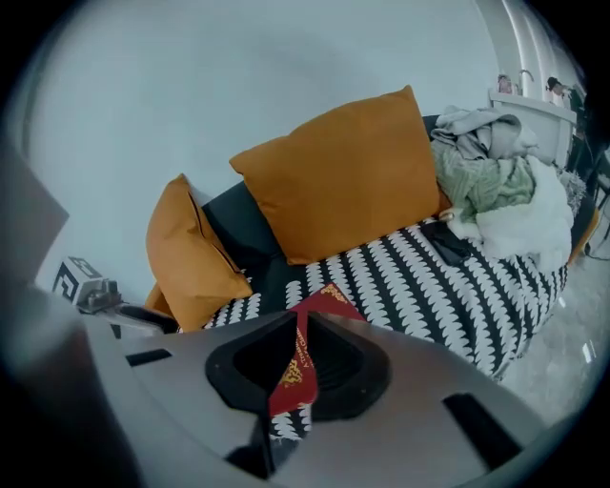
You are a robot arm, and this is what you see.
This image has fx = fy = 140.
1. how far is it the spot at pixel (430,201) to the spot at pixel (242,120)
(A) 11 centimeters (B) 19 centimeters (C) 63 centimeters (D) 35 centimeters
C
2. is the spot at pixel (430,271) closer than 13 centimeters to the camera
(A) No (B) Yes
A
3. Out of the spot at pixel (427,153) and the spot at pixel (242,120), which is closer in?
(A) the spot at pixel (427,153) (B) the spot at pixel (242,120)
A
4. At what distance from the camera does the spot at pixel (383,125) appear?
(A) 93 centimeters (B) 24 centimeters (C) 59 centimeters (D) 38 centimeters
B
5. How far off is the spot at pixel (174,207) from whoever took this picture?
(A) 39 centimeters (B) 18 centimeters
A
6. Estimate depth: the spot at pixel (424,192).
(A) 18 centimeters (B) 31 centimeters
B
